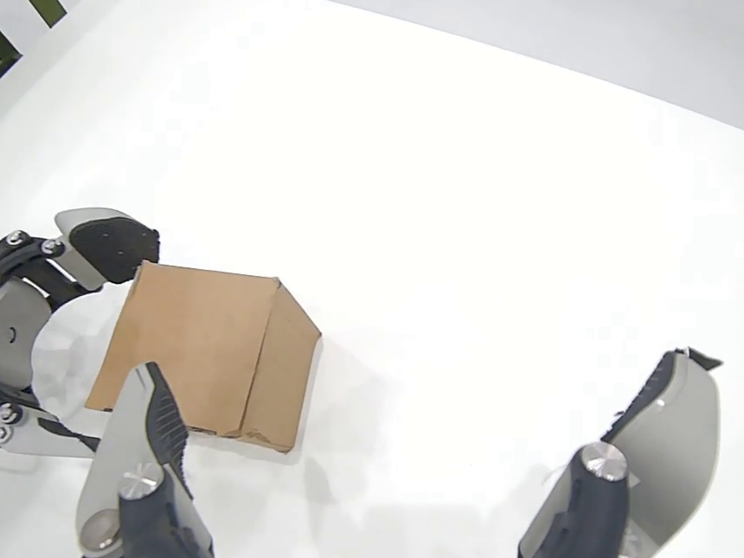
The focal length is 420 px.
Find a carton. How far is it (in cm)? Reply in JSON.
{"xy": [214, 355], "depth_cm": 19.8}
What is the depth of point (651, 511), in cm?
7.4
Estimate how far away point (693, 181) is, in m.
0.287
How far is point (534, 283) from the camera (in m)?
0.277
